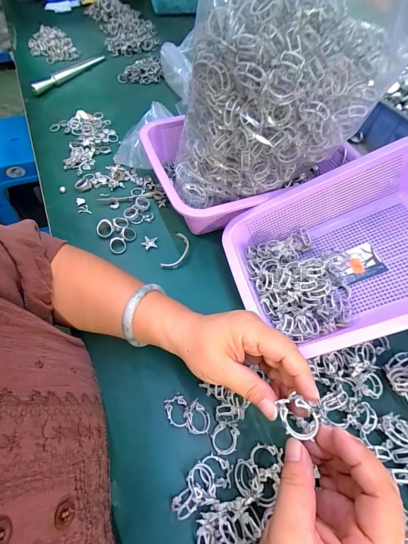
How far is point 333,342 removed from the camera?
0.866 feet

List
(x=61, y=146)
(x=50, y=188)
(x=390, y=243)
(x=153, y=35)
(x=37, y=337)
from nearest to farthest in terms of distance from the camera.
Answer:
1. (x=37, y=337)
2. (x=390, y=243)
3. (x=50, y=188)
4. (x=61, y=146)
5. (x=153, y=35)

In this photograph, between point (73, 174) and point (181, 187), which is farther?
point (73, 174)

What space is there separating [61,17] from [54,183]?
0.751 m

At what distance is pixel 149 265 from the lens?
384 mm

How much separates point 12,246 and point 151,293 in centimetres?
13.5

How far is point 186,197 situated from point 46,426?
30.7 centimetres

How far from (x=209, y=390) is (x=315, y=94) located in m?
0.317

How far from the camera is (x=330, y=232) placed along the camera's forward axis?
15.10 inches

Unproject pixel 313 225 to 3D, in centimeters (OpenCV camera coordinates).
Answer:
(14.9, -6.4, 38.4)

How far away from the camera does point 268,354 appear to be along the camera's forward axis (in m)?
0.210

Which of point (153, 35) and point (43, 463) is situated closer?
point (43, 463)

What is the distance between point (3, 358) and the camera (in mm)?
174

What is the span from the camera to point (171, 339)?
249mm

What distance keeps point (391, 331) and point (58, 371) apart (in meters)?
0.289

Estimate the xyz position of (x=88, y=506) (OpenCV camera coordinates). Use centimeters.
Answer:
(-7.9, 15.9, 17.7)

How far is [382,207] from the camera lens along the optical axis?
1.233 feet

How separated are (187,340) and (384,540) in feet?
0.528

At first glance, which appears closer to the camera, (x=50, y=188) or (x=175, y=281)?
(x=175, y=281)

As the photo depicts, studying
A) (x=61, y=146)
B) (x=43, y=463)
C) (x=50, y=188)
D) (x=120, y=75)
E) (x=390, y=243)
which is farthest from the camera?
(x=120, y=75)

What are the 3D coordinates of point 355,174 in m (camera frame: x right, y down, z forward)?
(0.182, -0.118, 0.341)

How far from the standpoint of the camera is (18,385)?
0.172 m

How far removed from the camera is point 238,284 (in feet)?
1.070
